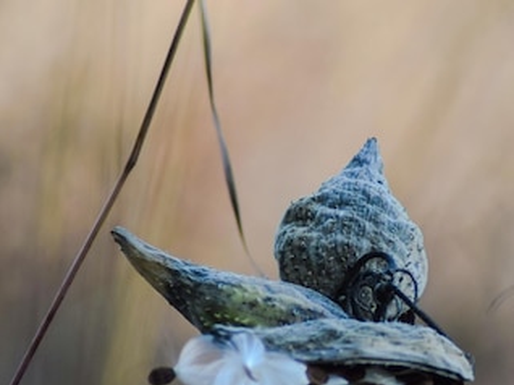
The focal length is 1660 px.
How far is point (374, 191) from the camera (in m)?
0.476
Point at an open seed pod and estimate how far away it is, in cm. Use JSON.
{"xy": [222, 290], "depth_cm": 41.5}
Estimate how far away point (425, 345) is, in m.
0.406
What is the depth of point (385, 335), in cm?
40.3
